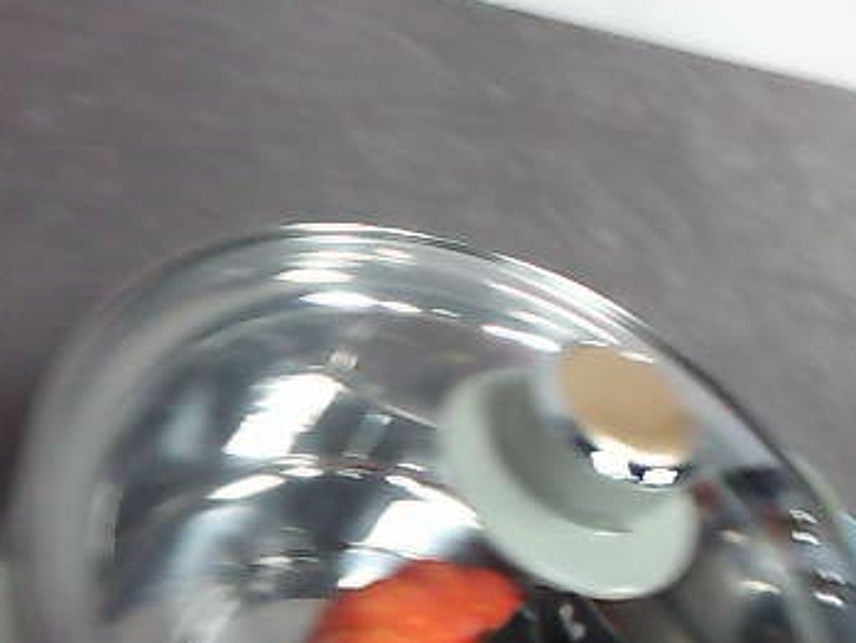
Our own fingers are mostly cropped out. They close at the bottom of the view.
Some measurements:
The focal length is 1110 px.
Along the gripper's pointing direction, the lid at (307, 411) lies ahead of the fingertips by 20.8 cm.
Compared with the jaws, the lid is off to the left.
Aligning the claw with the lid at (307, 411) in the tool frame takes 7.6 cm left and 5.1 cm down.
